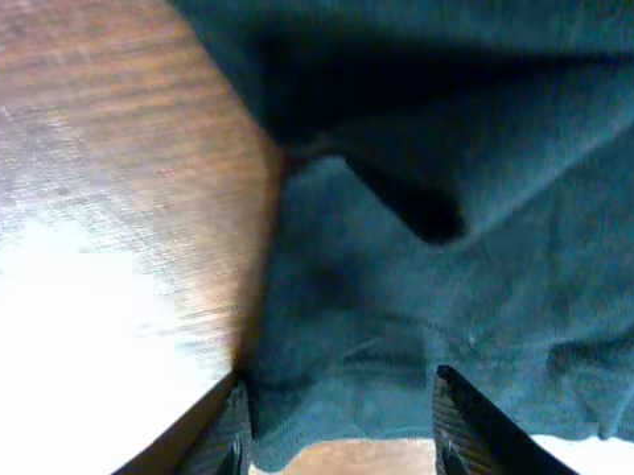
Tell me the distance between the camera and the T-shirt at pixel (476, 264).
0.085m
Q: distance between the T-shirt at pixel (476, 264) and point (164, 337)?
0.064m
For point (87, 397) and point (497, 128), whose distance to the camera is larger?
point (87, 397)
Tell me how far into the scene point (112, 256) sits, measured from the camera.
0.078m
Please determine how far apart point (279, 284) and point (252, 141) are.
0.028m
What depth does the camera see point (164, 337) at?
0.088m
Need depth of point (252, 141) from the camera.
0.070m
